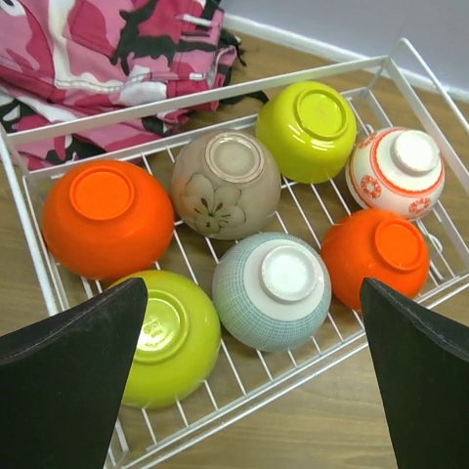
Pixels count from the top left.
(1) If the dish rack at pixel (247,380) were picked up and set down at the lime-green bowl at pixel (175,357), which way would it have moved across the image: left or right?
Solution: Left.
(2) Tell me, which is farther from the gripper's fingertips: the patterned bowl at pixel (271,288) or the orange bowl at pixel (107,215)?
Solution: The orange bowl.
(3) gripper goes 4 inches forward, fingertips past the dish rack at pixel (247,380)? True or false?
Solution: True.
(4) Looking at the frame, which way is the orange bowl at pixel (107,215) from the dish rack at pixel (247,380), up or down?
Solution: Up.
